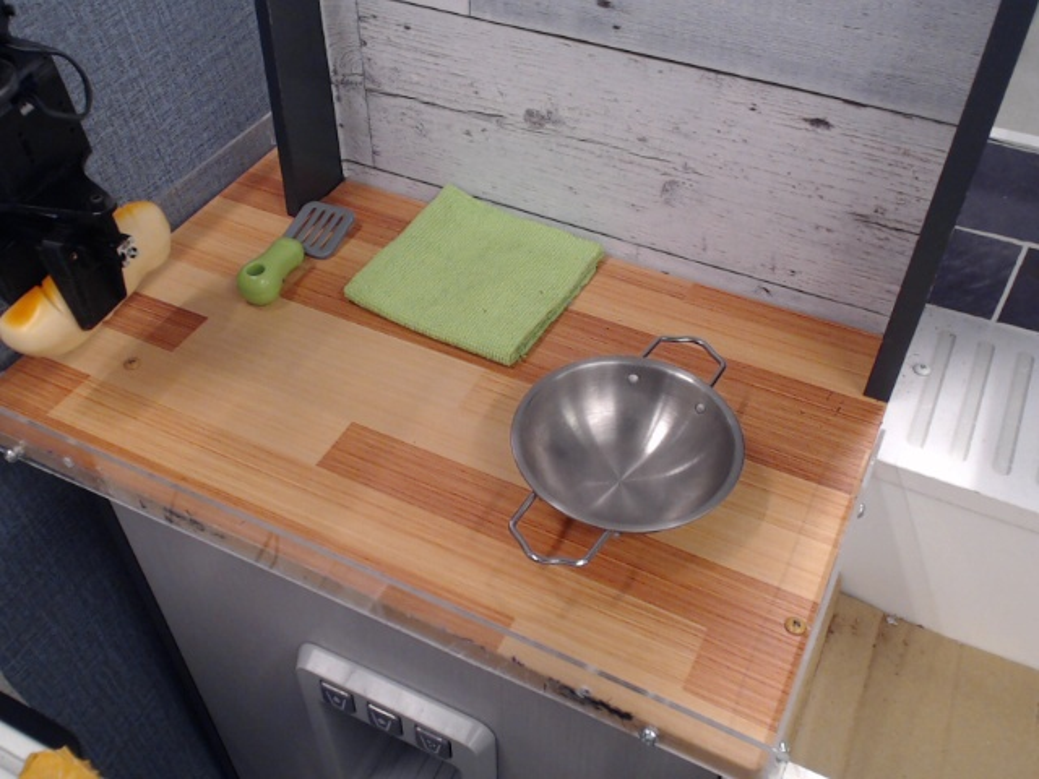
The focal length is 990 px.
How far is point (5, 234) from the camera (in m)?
0.420
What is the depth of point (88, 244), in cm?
39.9
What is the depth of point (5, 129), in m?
0.378
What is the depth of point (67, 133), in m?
0.406
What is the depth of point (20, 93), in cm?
38.0
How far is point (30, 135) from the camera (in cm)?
38.9
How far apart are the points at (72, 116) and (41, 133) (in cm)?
1.7
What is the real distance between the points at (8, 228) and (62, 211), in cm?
4.6
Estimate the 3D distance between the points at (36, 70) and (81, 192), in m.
0.049
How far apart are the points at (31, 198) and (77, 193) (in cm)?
1.8
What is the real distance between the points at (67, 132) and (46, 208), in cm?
3.9
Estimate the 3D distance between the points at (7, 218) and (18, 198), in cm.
2.8
